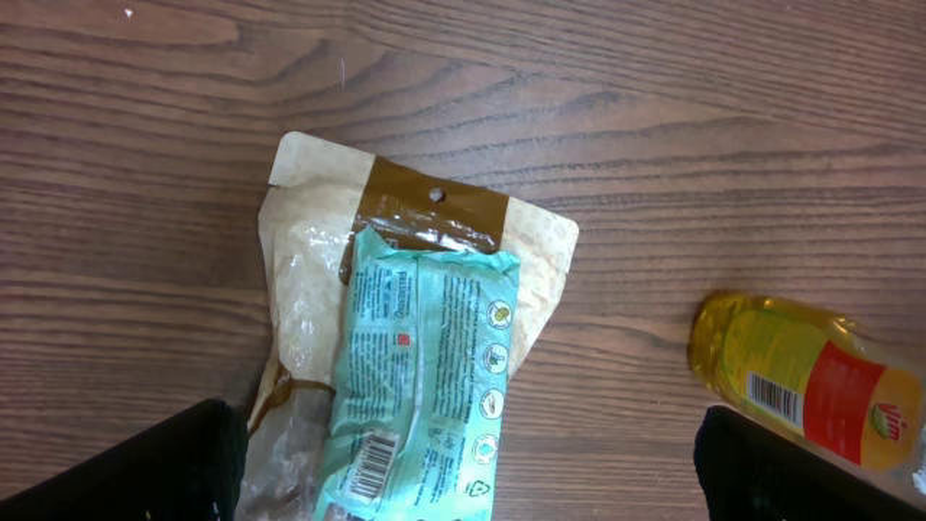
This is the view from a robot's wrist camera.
How far should the hand move laterally to line up with the bottle located at (x=783, y=356)? (Unit: cm) Reply in plain English. Answer: The side offset from the fingertips to the bottle located at (x=783, y=356) works out to 14.8 cm right.
How far is the bottle located at (x=783, y=356) in front of your fingers, counting only the gripper's forward direction? (Unit: cm) Reply in plain English. Answer: Ignoring sideways offset, the bottle located at (x=783, y=356) is ahead of the fingertips along the gripper's pointing direction by 10.4 cm.
How far away from the fingertips is the teal pouch located at (x=428, y=311)? (Unit: cm) Reply in plain English. Answer: The teal pouch located at (x=428, y=311) lies roughly 10.7 cm from the fingertips.
